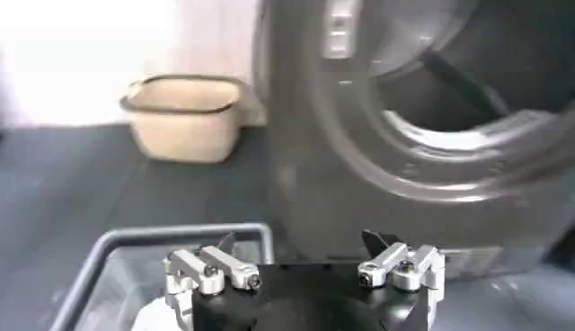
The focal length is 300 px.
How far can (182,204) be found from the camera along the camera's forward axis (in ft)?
3.015

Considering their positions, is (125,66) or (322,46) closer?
(322,46)

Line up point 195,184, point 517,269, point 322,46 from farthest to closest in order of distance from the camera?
point 195,184 > point 517,269 > point 322,46

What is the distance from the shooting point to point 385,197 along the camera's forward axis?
0.546 m

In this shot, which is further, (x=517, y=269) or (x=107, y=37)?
(x=107, y=37)

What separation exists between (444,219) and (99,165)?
1138mm

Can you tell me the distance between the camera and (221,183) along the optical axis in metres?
1.013

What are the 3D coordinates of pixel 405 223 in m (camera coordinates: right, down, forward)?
(0.232, 0.107, 0.586)

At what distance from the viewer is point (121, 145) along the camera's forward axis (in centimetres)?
121.2

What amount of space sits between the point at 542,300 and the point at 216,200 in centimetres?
87.6

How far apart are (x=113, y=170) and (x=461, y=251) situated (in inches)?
43.48

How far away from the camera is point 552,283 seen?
28.15 inches

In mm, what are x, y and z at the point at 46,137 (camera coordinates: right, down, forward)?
(-1035, -137, 1257)

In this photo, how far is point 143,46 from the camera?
1.117 metres

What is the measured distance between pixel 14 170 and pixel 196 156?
642 mm

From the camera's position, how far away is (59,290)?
0.671 metres

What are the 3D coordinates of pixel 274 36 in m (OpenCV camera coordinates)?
(-0.018, -0.172, 0.384)

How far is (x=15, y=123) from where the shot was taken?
1269 mm

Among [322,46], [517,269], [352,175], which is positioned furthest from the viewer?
[517,269]

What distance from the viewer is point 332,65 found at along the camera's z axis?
1.287 ft

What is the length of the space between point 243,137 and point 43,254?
0.774 meters

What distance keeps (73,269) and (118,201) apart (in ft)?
0.841

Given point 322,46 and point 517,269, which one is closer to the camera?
point 322,46
